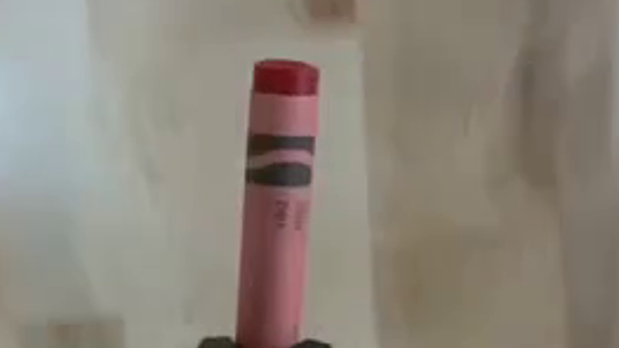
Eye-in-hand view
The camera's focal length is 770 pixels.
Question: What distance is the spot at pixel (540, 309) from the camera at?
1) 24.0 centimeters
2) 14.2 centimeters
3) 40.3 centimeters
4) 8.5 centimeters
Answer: 2) 14.2 centimeters

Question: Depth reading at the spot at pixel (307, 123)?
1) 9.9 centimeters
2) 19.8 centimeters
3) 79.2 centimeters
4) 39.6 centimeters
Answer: 1) 9.9 centimeters

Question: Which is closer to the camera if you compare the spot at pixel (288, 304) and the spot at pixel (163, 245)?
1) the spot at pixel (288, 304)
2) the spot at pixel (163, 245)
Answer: 1) the spot at pixel (288, 304)

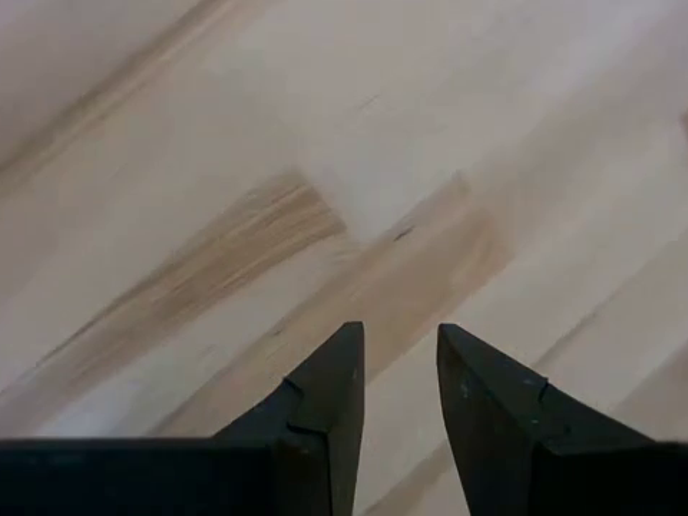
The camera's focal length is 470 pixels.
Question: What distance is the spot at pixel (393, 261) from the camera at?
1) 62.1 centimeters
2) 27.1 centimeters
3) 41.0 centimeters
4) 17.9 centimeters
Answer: 4) 17.9 centimeters

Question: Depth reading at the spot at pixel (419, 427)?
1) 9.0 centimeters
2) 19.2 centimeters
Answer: 2) 19.2 centimeters

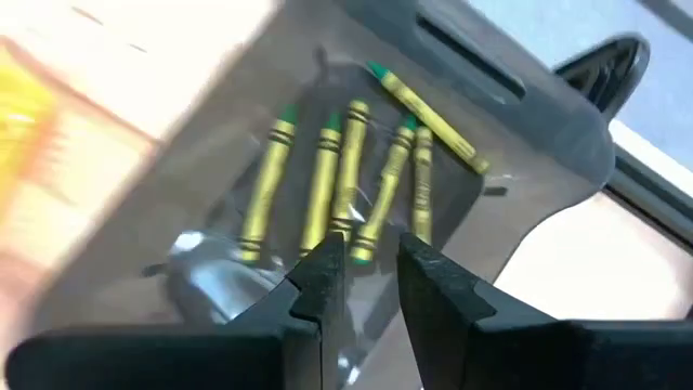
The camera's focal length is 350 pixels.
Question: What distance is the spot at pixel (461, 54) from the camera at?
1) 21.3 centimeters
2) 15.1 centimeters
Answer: 2) 15.1 centimeters

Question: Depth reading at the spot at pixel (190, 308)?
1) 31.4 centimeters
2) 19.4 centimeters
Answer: 2) 19.4 centimeters

